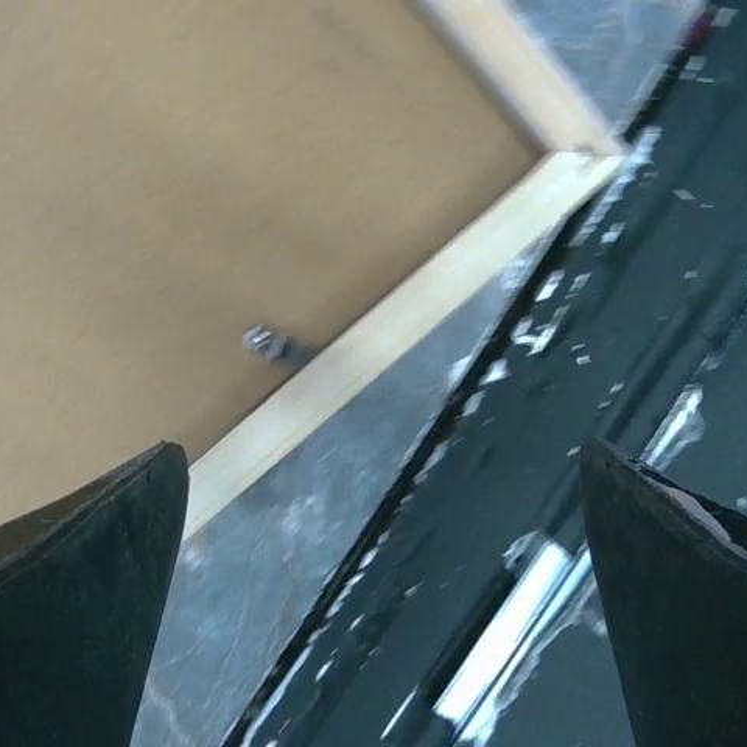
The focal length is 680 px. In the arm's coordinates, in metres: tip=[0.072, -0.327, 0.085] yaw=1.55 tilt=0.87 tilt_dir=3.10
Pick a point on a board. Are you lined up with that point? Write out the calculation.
Board: at (47, 187)
Spot straight below the gripper: (378, 430)
Gap right in the image ≈ -0.108 m
Gap up in the image ≈ 0.081 m
Image right, in the arm's axes = (cos(yaw), sin(yaw)) = (cos(1.55), sin(1.55)) = (0.021, 1.000)
Image up, in the arm's axes = (-sin(yaw), cos(yaw)) = (-1.000, 0.021)
Move = gap right × image right + gap up × image up = -0.108 × (0.021, 1.000) + 0.081 × (-1.000, 0.021) = (-0.083, -0.106) m
New position = tip + move = (0.072, -0.327) + (-0.083, -0.106) = (-0.011, -0.433) m
Length of the move = √((-0.083)² + (-0.106)²) = 0.135 m
Lined up (within 0.02 m)? 0.135 ≥ 0.02, so no
